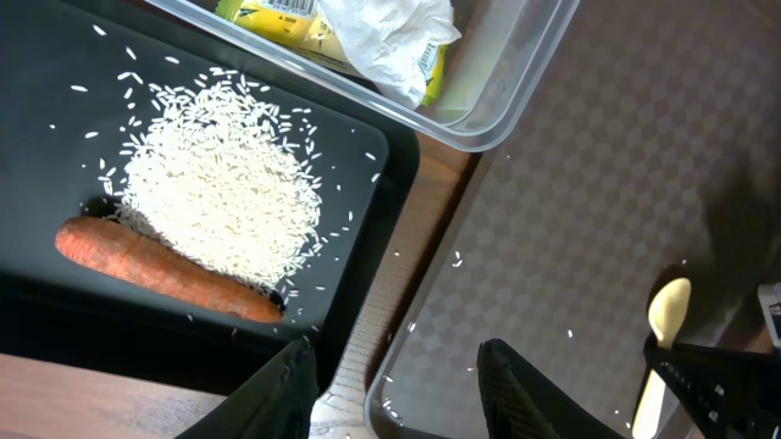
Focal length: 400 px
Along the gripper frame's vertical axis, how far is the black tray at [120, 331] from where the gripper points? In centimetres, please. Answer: 9.6 centimetres down.
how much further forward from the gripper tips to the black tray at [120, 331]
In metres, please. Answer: Around 0.116 metres.
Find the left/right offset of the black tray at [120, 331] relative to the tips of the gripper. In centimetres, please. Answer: 16.8 centimetres to the left.
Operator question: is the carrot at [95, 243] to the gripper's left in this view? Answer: Yep.
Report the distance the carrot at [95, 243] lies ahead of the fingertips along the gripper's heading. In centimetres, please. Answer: Around 11.0 centimetres.
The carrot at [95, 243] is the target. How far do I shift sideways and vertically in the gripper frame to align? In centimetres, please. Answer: 15.7 centimetres to the left, then 3.0 centimetres down.
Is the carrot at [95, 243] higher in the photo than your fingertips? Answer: Yep.
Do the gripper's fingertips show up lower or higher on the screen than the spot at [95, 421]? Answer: Higher.
